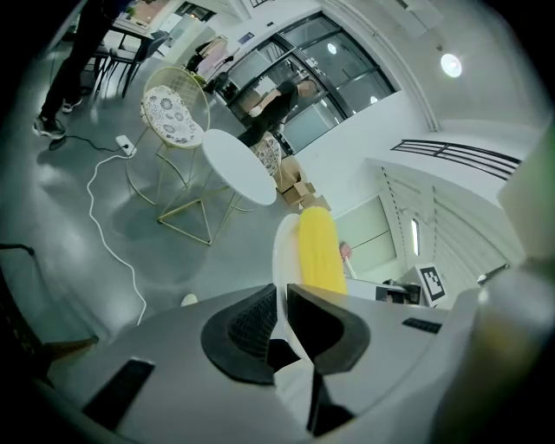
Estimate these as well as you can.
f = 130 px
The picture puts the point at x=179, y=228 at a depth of 0.81 metres.
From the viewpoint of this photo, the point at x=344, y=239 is 4.52 metres away.
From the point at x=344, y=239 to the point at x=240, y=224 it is 4.29 metres.
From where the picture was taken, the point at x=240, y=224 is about 1.38 metres away.
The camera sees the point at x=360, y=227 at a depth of 4.19 metres.
